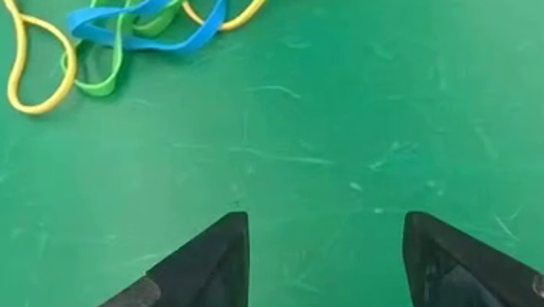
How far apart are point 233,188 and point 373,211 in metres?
0.05

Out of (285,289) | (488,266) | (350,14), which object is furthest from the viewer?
(350,14)

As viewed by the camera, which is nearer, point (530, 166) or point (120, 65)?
point (530, 166)

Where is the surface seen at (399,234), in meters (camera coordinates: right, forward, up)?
(0.042, 0.165, -0.027)

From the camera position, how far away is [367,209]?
0.556 ft

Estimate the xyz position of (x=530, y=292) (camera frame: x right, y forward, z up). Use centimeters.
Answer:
(3.6, 6.8, -1.9)

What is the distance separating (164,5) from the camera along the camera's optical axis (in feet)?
0.65

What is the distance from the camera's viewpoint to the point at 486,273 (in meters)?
0.07

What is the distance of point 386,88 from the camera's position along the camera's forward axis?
189 mm

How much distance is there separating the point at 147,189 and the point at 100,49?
0.220 ft

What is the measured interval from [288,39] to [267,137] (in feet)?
0.15

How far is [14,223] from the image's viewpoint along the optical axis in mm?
175

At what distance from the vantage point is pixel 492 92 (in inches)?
7.32

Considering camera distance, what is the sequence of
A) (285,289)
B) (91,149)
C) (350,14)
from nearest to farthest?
(285,289)
(91,149)
(350,14)

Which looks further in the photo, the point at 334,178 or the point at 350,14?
the point at 350,14

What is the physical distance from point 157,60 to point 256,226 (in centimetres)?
8.1

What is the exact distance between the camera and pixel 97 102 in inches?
7.67

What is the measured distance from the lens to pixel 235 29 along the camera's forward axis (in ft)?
0.68

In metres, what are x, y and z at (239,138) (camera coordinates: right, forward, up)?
(-0.012, 0.184, 0.005)

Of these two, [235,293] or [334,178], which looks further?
[334,178]

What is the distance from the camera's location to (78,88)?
19.6 centimetres

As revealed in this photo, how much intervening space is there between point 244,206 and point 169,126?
0.143ft
